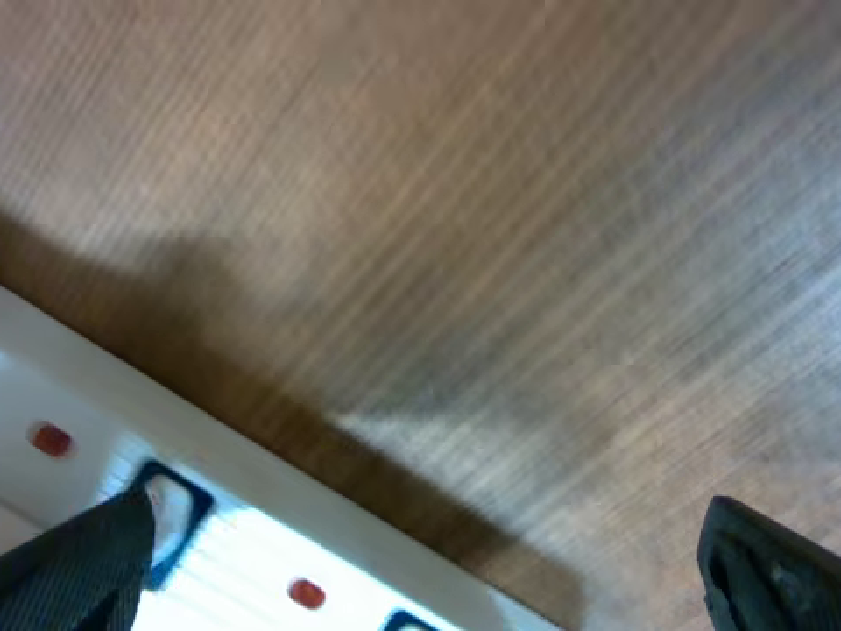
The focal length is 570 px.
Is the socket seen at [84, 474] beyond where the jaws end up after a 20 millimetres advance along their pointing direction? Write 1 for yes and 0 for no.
0
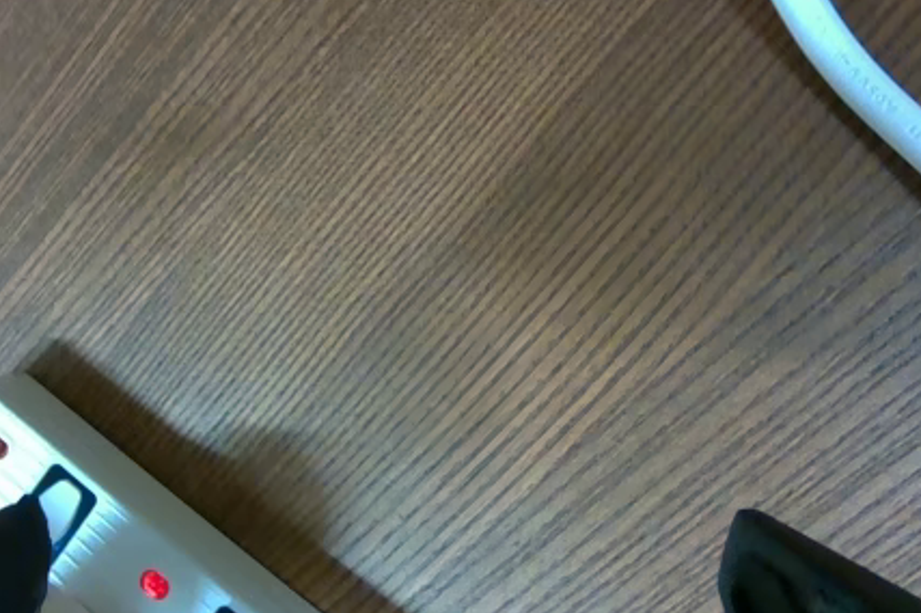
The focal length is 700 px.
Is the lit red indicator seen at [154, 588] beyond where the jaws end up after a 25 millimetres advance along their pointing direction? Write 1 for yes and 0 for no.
1
